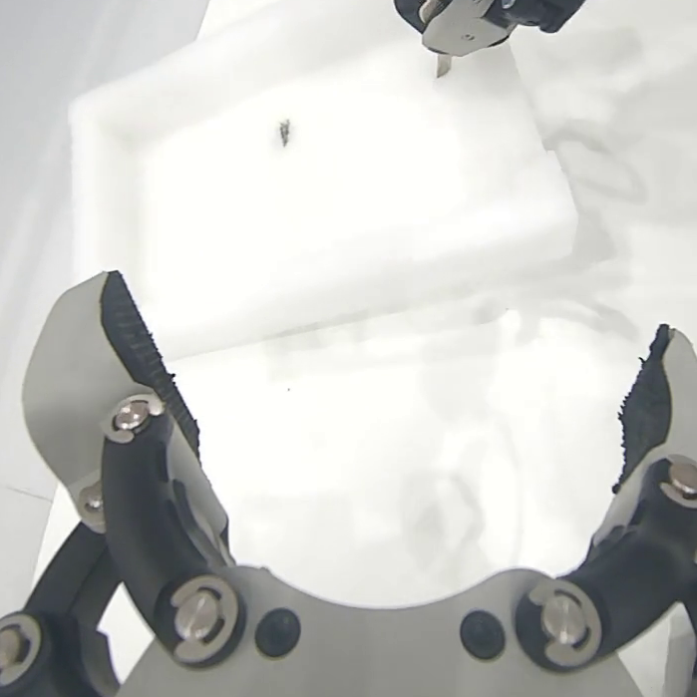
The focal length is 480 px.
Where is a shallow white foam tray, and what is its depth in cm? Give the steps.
Position in the image: (410, 187)
Opposite edges: (77, 251), (521, 91)
Span in the image = sqrt((521 - 77)^2 + (251 - 91)^2) = 472 px
Actual span ≈ 26.4 cm
Depth = focal length * actual span / span in the image = 480 * 26.4 / 472 = 26.8 cm
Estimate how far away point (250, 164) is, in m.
0.289
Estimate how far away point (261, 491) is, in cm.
25.7
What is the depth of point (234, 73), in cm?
28.1
